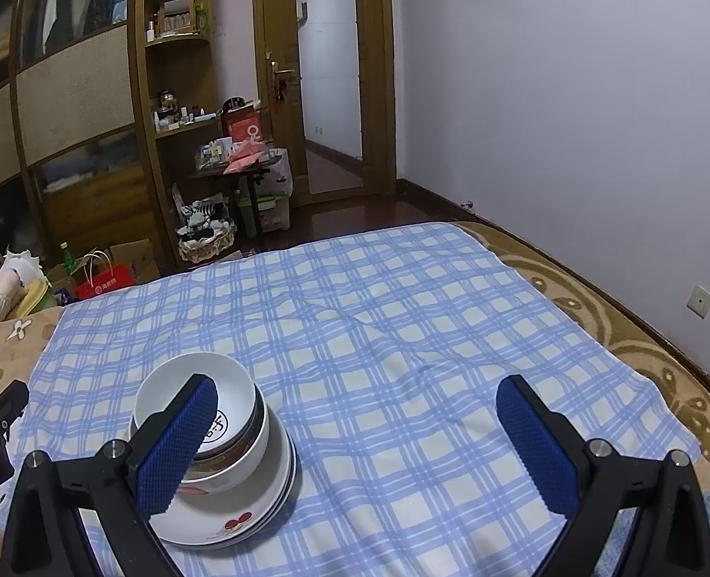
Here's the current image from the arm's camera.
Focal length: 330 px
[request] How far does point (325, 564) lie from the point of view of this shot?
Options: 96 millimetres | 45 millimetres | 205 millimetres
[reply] 205 millimetres
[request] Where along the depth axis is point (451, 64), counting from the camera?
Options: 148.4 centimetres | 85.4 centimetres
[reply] 148.4 centimetres
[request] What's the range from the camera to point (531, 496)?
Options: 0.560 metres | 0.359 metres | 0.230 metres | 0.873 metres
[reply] 0.230 metres
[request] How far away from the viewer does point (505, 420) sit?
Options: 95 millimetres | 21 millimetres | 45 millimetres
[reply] 95 millimetres
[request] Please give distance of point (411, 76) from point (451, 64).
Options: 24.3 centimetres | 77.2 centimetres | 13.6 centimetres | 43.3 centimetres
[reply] 43.3 centimetres
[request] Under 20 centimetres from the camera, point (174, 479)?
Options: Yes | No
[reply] Yes
